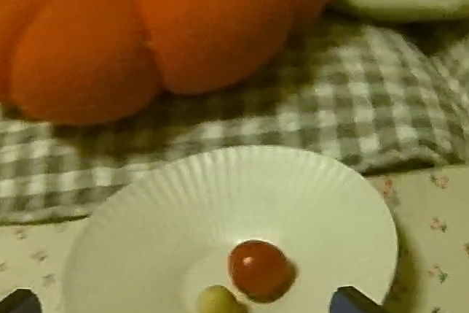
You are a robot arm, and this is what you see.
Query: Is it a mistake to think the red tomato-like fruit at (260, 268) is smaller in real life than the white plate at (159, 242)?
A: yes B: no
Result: B
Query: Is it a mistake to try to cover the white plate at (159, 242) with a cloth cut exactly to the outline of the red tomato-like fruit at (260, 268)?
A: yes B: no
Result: A
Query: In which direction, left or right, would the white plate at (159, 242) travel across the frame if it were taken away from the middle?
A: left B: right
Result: A
